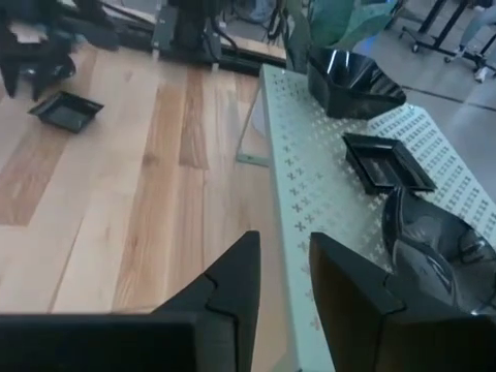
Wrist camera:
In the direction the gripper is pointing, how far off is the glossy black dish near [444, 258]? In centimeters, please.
7.7 cm more.

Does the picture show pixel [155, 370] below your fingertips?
Yes.

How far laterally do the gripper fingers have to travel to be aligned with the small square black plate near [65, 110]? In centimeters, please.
Roughly 25.1 cm left.

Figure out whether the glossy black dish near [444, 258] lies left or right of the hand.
Easy: right.

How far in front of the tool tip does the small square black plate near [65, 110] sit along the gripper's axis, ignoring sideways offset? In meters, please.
0.338 m.

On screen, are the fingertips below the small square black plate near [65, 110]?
Yes.

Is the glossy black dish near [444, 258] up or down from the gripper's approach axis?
It's down in the gripper's frame.

